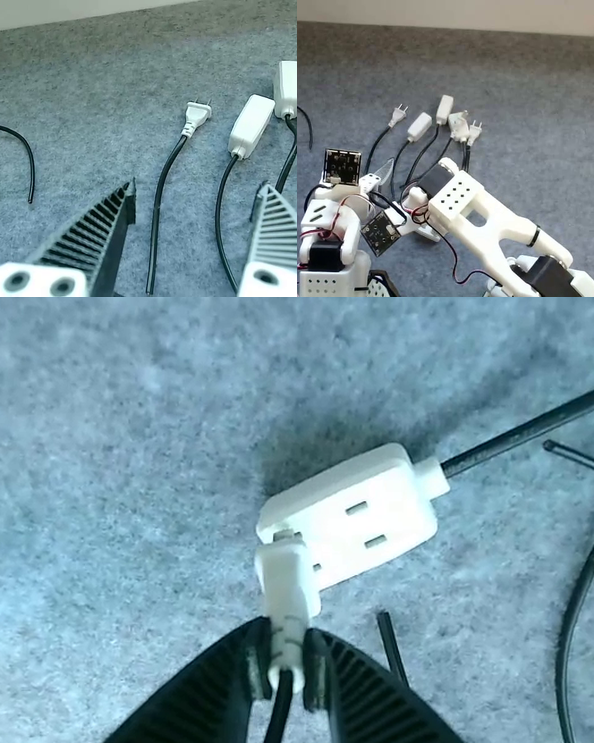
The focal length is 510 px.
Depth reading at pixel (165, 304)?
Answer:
~0.139 m.
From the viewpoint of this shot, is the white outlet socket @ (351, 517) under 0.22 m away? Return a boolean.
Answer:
True
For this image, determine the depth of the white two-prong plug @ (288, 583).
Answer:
~0.129 m.
